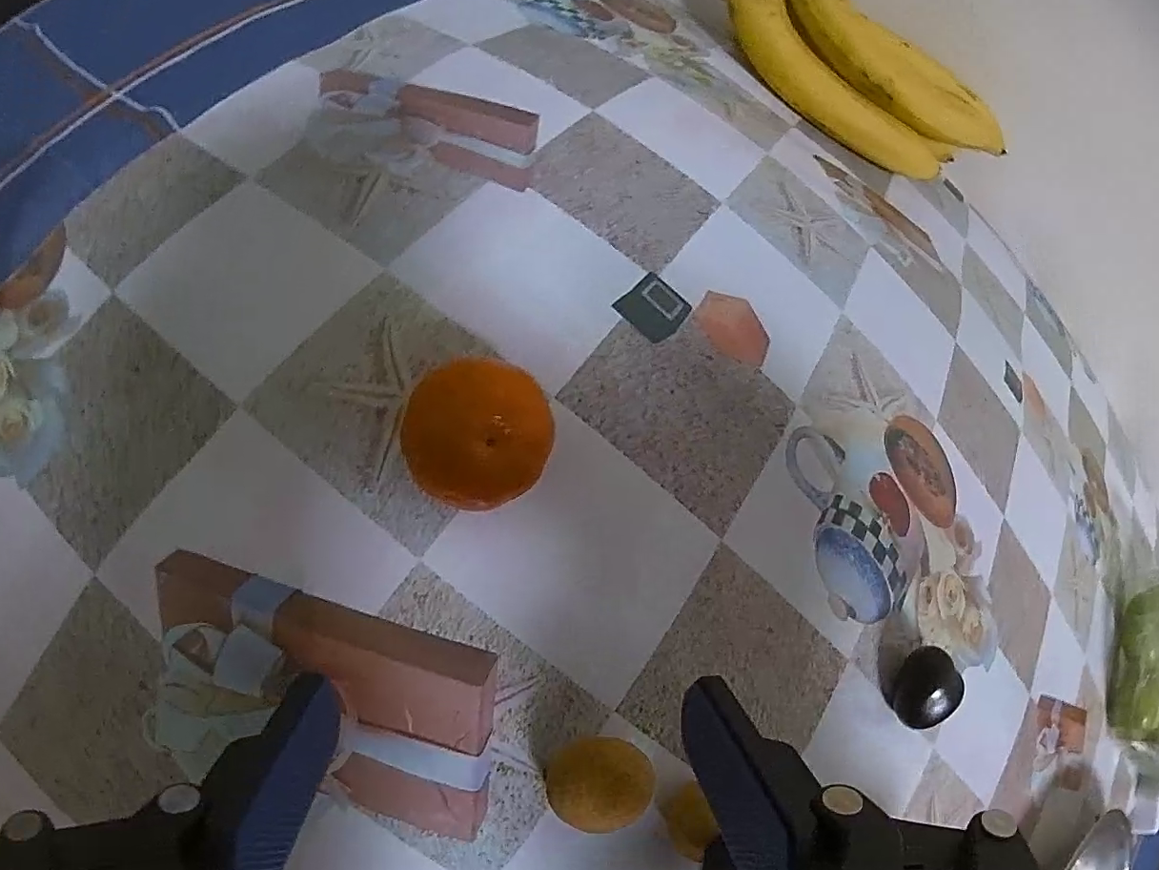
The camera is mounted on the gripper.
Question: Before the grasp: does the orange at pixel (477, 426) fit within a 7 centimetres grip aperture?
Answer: yes

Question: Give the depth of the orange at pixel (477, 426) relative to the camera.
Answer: roughly 130 millimetres

